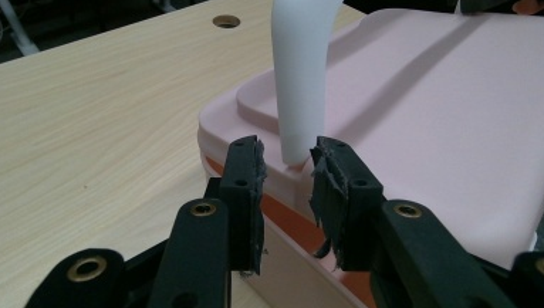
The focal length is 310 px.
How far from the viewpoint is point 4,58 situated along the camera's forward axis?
135.6cm

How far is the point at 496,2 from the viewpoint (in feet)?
0.678

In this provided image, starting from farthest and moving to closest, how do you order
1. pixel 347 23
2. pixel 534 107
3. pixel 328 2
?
pixel 347 23, pixel 534 107, pixel 328 2

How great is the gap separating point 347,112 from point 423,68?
2.67 inches

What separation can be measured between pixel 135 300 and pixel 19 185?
320mm

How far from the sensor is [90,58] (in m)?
0.432

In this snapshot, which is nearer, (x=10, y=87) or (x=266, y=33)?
(x=10, y=87)

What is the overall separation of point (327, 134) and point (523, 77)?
4.97 inches

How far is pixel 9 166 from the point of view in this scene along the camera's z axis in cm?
30.4

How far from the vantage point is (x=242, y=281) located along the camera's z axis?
0.849 ft

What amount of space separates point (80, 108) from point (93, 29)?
4.961 feet

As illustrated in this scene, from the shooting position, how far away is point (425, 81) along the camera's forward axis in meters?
0.180

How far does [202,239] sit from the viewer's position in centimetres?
6.2

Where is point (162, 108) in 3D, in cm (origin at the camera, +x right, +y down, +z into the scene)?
(-13.8, -5.7, 38.2)

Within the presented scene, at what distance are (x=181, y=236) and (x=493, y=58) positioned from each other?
8.52 inches

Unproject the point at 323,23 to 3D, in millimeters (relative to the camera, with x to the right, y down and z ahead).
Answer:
(14, -36, 83)

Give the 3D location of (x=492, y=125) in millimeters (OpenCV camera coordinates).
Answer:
(100, -13, 143)

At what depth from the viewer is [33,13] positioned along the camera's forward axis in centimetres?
157.7

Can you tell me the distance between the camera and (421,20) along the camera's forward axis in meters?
0.230

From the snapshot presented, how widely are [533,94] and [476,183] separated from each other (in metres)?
0.105

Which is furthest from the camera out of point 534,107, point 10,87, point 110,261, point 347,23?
point 347,23

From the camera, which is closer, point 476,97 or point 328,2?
point 328,2
